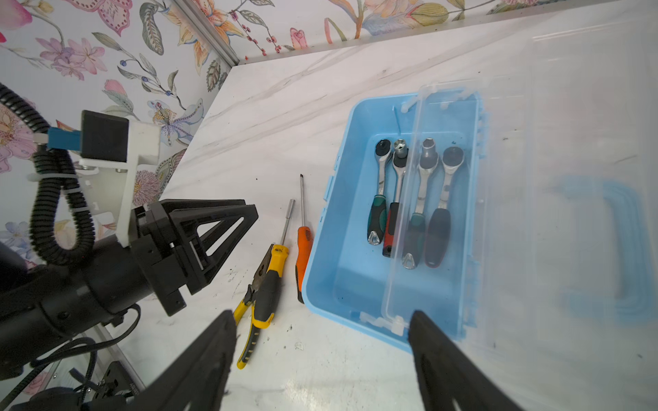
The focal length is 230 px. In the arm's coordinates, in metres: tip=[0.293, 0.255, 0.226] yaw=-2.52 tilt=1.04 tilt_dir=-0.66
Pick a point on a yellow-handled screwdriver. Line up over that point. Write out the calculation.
Yellow-handled screwdriver: pixel (274, 274)
Going straight down, the gripper lands at: (384, 327)
Error right in the picture ≈ -0.163 m
Error up in the picture ≈ 0.066 m
Picture right, in the arm's axes = (cos(yaw), sin(yaw)) = (cos(-2.52), sin(-2.52)) = (-0.813, -0.582)
Picture up, in the arm's axes = (-sin(yaw), cos(yaw)) = (0.582, -0.813)
Move = error right × picture right + error up × picture up = -0.163 × (-0.813, -0.582) + 0.066 × (0.582, -0.813) = (0.171, 0.041) m
New position = tip + move = (0.293, 0.255) + (0.171, 0.041) = (0.464, 0.296) m
Length of the move = √(0.171² + 0.041²) = 0.176 m
Lined up before moving (within 0.02 m)? 0.176 ≥ 0.02, so no
